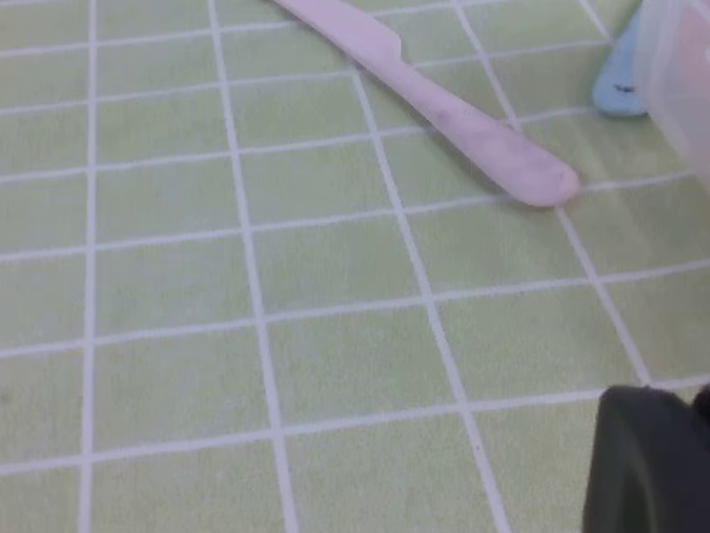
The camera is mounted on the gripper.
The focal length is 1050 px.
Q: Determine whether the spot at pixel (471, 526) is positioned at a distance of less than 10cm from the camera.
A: No.
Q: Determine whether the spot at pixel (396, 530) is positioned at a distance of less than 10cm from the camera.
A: No.
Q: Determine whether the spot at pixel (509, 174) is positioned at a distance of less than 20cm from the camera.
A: No.
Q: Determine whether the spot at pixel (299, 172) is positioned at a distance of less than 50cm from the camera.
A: Yes.
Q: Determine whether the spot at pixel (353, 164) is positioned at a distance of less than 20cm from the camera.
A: No.
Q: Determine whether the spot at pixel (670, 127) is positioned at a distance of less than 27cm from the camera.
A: No.
